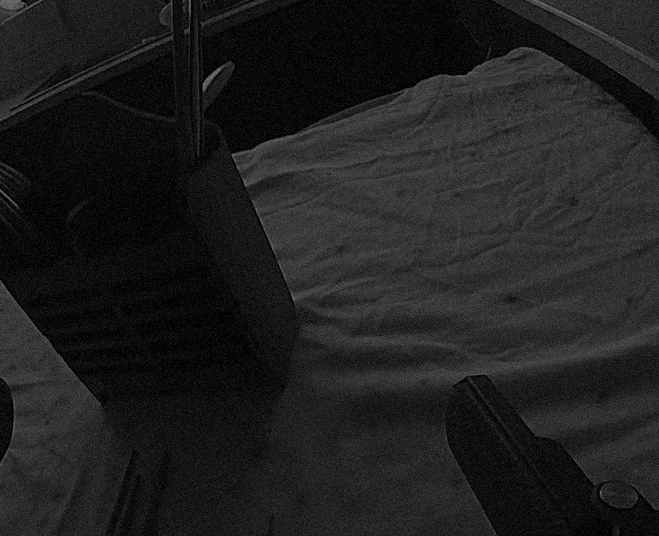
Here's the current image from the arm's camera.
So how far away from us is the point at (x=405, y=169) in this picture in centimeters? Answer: 47.3 centimeters.
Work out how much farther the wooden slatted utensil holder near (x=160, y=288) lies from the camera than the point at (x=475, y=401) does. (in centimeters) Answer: 18.0 centimeters.
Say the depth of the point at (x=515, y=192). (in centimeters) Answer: 39.6 centimeters.
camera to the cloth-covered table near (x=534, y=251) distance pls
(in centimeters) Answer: 34.3 centimeters.
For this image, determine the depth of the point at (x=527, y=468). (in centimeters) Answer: 8.4 centimeters.
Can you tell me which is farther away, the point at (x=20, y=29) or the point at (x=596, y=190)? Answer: The point at (x=20, y=29).
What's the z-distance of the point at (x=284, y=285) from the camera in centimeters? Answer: 35.0 centimeters.
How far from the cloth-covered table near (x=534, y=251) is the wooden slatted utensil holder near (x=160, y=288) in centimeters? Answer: 22.8 centimeters.
